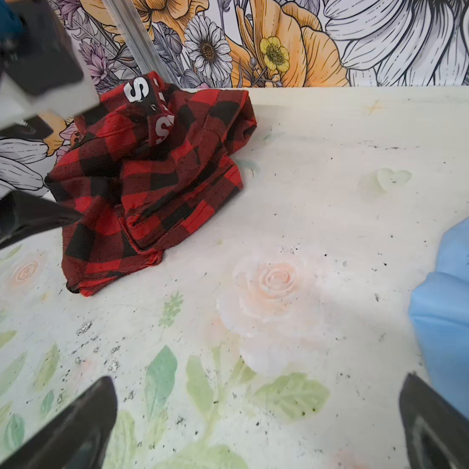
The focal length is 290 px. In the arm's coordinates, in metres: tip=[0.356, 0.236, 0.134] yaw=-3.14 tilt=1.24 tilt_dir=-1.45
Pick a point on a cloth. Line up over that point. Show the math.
Cloth: at (147, 175)
Spot straight below the gripper: (319, 448)
Offset right in the image ≈ -0.182 m
Offset up in the image ≈ 0.285 m
Image right, in the arm's axes = (cos(yaw), sin(yaw)) = (cos(-3.14), sin(-3.14)) = (-1.000, -0.002)
Image up, in the arm's axes = (-sin(yaw), cos(yaw)) = (0.002, -1.000)
Move = offset right × image right + offset up × image up = -0.182 × (-1.000, -0.002) + 0.285 × (0.002, -1.000) = (0.183, -0.285) m
Goal = tip + move = (0.356, 0.236) + (0.183, -0.285) = (0.539, -0.049) m
Distance to move = √(0.183² + (-0.285)²) = 0.339 m
Lined up before the move (within 0.02 m)? 0.339 ≥ 0.02, so no
